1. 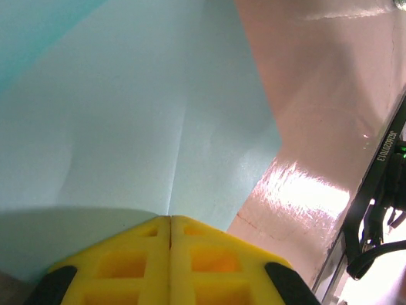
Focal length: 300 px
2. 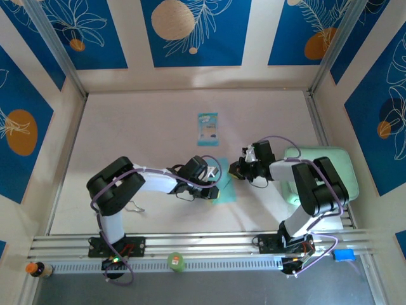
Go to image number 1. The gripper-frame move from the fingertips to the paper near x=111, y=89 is 1.5 cm to the left, 4.6 cm up and 0.2 cm forward.
